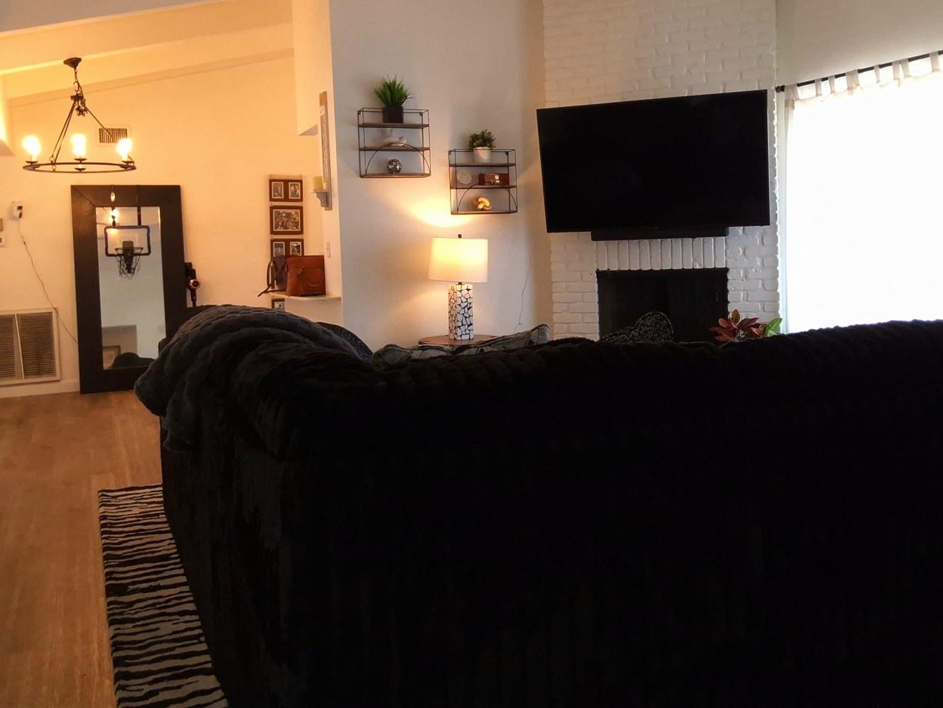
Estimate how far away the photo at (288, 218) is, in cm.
860.3
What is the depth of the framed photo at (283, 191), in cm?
898.9
